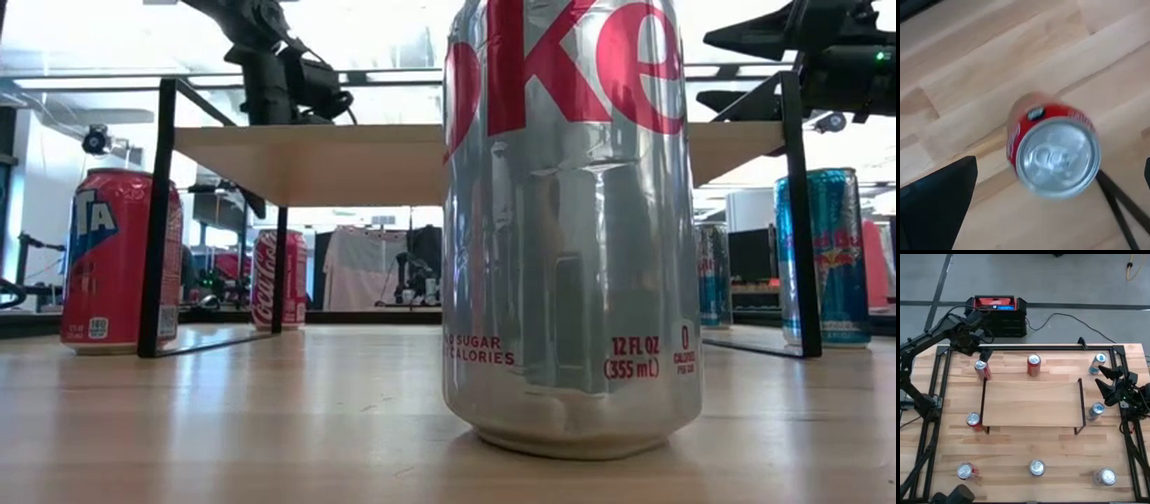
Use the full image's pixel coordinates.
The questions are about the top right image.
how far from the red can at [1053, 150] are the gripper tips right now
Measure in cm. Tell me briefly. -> It's 2.2 centimetres.
